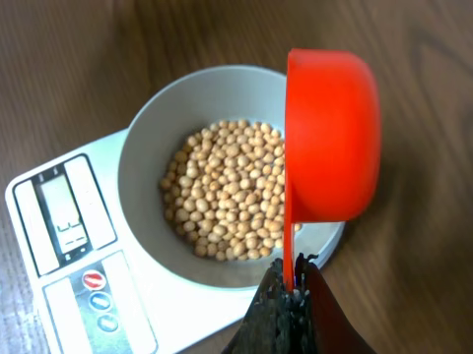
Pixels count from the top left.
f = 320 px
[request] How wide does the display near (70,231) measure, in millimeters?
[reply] Around 18 mm across.
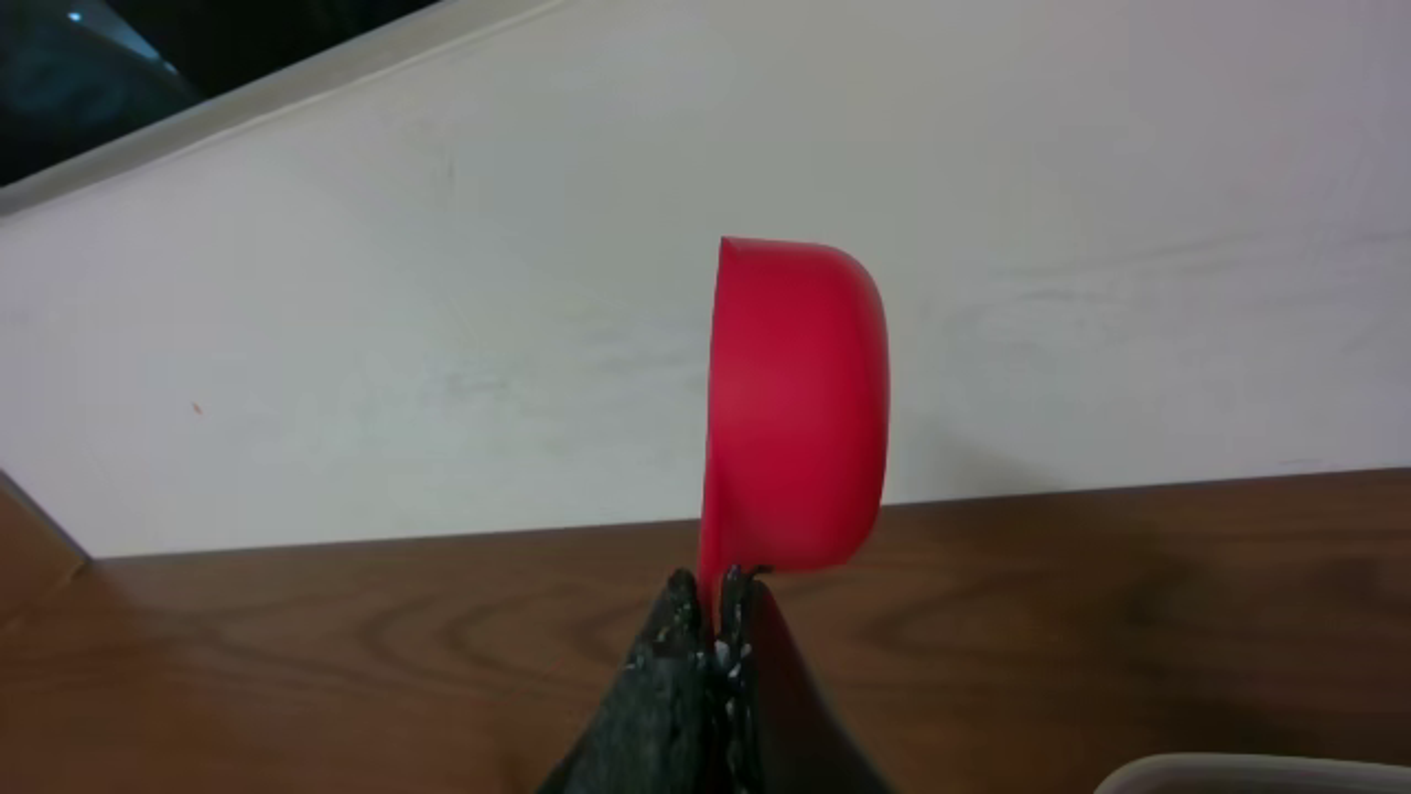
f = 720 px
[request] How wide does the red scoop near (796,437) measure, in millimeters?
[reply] Around 24 mm across.
